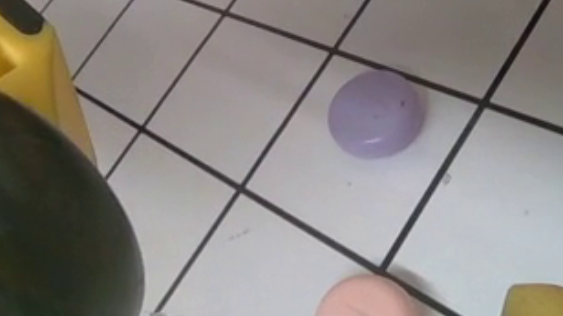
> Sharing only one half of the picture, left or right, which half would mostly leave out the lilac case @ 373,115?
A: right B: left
B
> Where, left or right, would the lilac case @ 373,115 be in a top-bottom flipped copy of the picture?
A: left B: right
B
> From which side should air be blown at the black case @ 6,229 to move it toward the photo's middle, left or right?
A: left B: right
A
